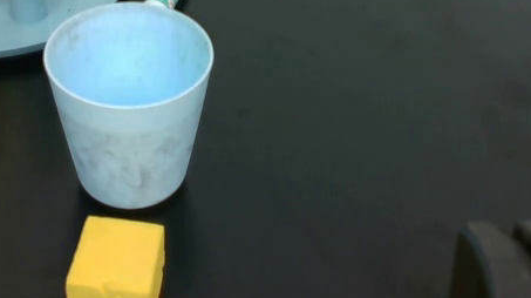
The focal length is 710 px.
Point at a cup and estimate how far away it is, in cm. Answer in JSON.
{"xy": [128, 65], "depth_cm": 36.6}
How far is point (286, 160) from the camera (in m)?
0.383
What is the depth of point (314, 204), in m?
0.361
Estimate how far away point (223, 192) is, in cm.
36.3
